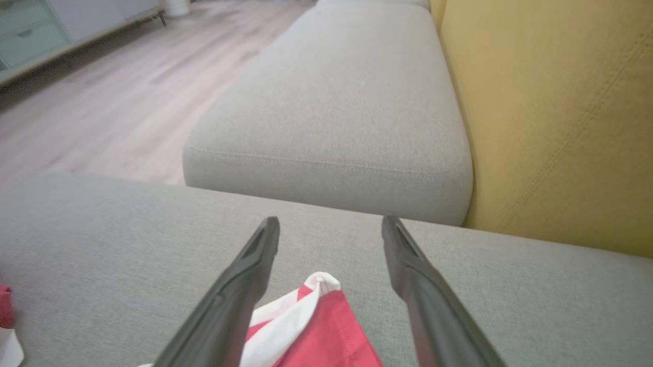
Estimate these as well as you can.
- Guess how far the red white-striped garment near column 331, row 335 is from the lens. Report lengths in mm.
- Around 187 mm.
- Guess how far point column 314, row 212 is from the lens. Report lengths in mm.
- Around 300 mm.
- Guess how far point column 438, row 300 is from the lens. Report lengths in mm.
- Around 66 mm.
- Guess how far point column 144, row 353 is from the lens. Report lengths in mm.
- Around 190 mm.
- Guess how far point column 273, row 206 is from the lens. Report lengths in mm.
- Around 311 mm.
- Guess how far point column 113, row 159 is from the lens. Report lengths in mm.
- Around 1034 mm.
